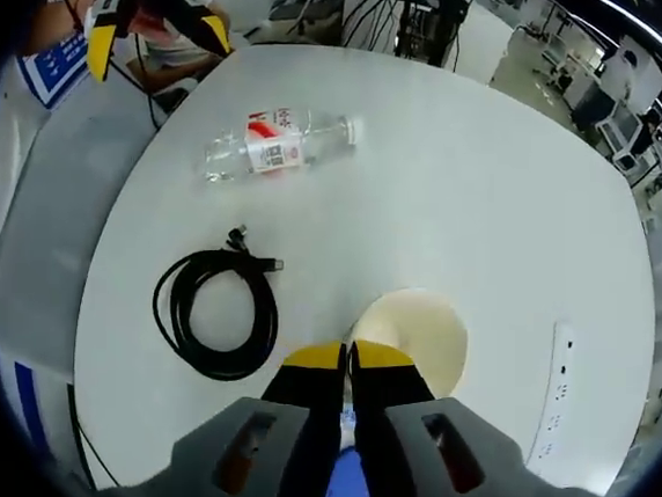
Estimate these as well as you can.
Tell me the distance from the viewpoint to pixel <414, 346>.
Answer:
11.3 cm
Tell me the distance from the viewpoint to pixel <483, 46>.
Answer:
100.5 cm
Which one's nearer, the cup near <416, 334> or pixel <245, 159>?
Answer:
the cup near <416, 334>
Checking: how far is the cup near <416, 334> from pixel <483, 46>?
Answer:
197.2 cm
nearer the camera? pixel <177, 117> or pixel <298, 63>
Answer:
pixel <177, 117>
